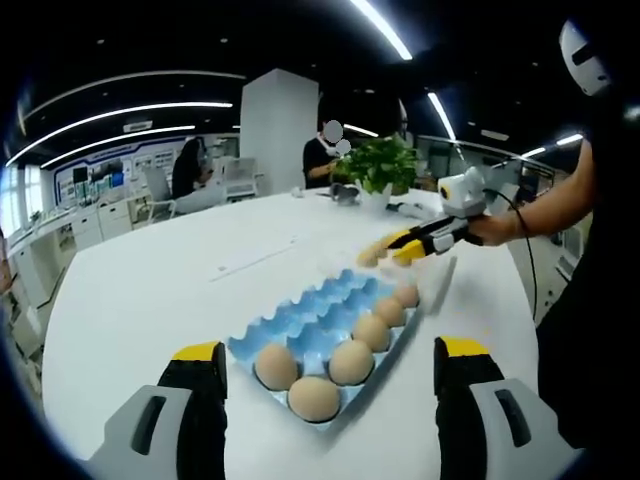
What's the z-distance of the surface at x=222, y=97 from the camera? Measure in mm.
3324 mm
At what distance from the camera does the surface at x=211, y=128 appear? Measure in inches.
153.8 in
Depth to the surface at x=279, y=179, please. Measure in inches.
129.0 in
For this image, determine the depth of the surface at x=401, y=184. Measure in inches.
33.8 in
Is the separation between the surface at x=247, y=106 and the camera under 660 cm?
yes
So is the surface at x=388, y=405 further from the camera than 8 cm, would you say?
yes
